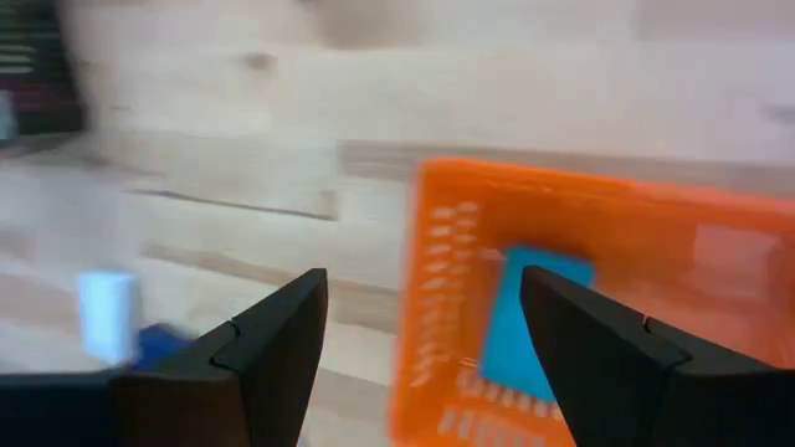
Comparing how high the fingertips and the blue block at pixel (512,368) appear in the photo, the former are higher.
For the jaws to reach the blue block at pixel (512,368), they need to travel 3.9cm to the right, 6.2cm down and 4.3cm forward.
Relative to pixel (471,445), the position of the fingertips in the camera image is higher.
